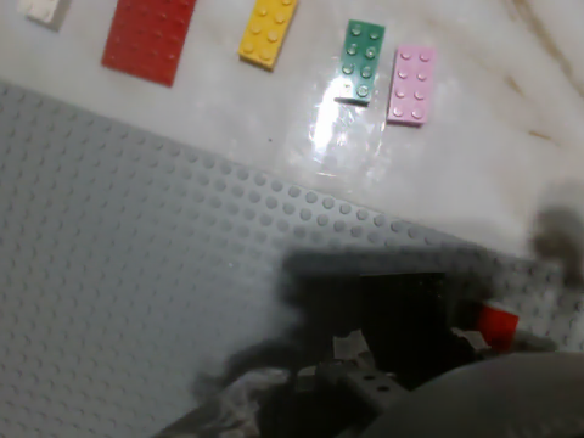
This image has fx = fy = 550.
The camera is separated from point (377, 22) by 24cm.
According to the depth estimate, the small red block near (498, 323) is 23cm from the camera.
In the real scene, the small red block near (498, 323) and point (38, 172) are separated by 21cm, point to point.
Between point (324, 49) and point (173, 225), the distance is 10cm.
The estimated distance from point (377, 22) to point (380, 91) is 3cm.
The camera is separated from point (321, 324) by 25cm.
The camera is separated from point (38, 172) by 25cm.
